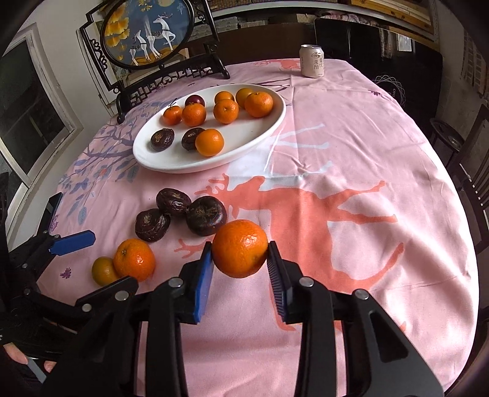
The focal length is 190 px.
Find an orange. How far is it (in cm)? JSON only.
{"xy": [240, 244], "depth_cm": 10.6}
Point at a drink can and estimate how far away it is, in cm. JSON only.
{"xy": [311, 55], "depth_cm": 34.1}
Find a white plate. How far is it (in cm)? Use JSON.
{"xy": [247, 131], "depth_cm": 26.7}
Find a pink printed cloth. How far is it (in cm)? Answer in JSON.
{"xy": [355, 199], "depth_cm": 16.3}
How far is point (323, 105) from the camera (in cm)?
28.4
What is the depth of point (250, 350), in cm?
10.8
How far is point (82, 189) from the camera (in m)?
0.30
